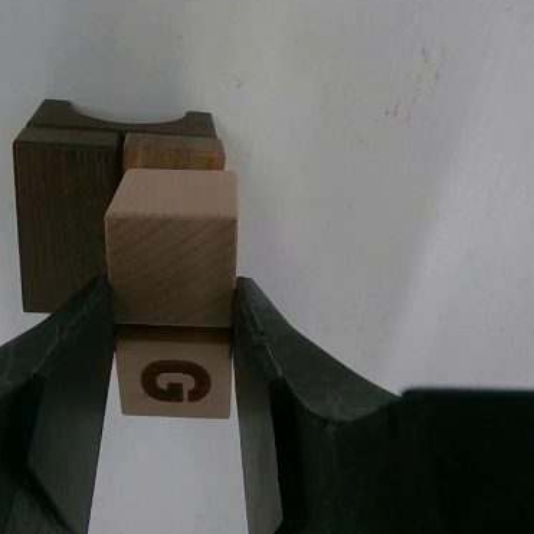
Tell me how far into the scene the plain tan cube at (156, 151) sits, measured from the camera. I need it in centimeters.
Approximately 16.6 cm.
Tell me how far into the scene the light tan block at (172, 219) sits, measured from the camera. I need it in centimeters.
Approximately 12.4 cm.
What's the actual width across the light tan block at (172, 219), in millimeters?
Best guess: 29 mm.
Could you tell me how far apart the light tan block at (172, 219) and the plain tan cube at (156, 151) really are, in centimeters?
It's about 4.8 cm.
